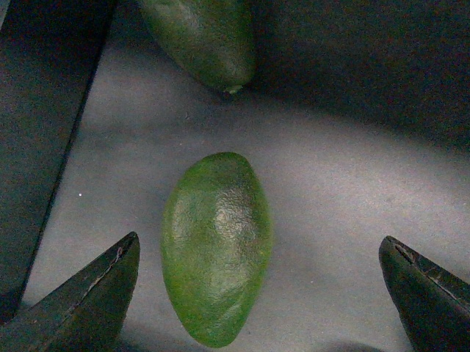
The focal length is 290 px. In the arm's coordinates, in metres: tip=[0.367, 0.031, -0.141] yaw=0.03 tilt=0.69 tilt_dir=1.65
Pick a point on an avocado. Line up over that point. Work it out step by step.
Avocado: at (217, 250)
Spot straight below the gripper: (255, 241)
Gap right in the picture: about -0.016 m
Gap up in the picture: about -0.005 m
Picture right, in the arm's axes = (cos(yaw), sin(yaw)) = (cos(0.03), sin(0.03)) = (1.000, 0.030)
Picture up, in the arm's axes = (-sin(yaw), cos(yaw)) = (-0.030, 1.000)
Move = gap right * picture right + gap up * picture up = -0.016 * (1.000, 0.030) + (-0.005) * (-0.030, 1.000) = (-0.016, -0.005) m
Target = tip + move = (0.367, 0.031) + (-0.016, -0.005) = (0.351, 0.026) m
Length of the move = sqrt((-0.016)^2 + (-0.005)^2) = 0.017 m
Lined up before the move (within 0.02 m)? 0.017 < 0.02, so yes
